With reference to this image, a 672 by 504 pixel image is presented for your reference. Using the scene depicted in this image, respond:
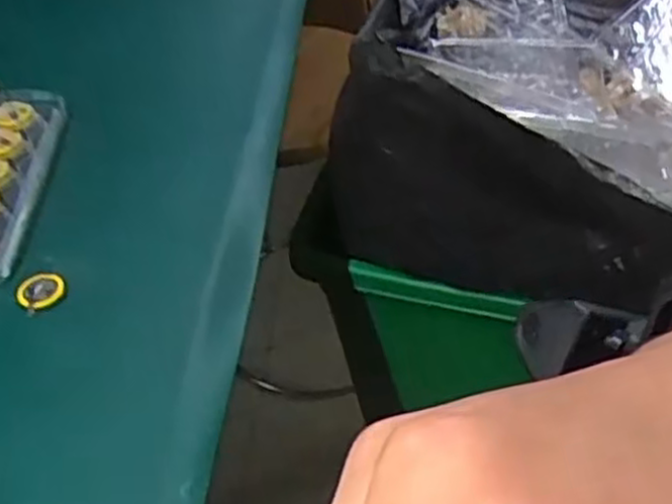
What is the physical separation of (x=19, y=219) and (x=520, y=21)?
1.664 feet

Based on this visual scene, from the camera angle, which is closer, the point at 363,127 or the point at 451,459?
the point at 451,459

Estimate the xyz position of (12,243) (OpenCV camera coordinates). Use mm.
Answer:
(-152, -3, 389)

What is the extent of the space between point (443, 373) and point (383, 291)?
0.338 feet

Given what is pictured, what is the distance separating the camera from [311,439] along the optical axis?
1.138m

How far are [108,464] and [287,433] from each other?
853mm

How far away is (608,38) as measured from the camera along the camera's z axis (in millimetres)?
716

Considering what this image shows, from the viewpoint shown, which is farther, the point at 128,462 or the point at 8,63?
the point at 8,63

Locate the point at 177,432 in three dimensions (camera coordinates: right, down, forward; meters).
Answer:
(-0.062, 0.073, 0.314)

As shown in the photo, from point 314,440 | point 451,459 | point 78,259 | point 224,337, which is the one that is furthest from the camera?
point 314,440

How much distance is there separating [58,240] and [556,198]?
263mm

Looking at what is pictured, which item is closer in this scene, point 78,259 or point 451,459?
point 451,459

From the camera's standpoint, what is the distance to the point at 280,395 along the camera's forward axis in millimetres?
1185

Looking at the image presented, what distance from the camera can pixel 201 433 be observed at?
0.311m

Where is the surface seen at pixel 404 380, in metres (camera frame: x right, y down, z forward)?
(0.059, 0.109, 0.647)

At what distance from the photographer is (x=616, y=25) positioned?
0.718 m

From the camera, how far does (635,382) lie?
0.590 ft

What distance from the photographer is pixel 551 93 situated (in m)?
0.655

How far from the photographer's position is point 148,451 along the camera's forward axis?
30.8 centimetres

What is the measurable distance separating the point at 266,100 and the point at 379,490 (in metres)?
0.361

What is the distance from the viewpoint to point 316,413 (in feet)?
3.804

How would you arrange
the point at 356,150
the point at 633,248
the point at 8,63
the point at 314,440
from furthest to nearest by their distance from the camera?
the point at 314,440, the point at 8,63, the point at 356,150, the point at 633,248

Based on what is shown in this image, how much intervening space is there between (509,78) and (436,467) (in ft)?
1.879
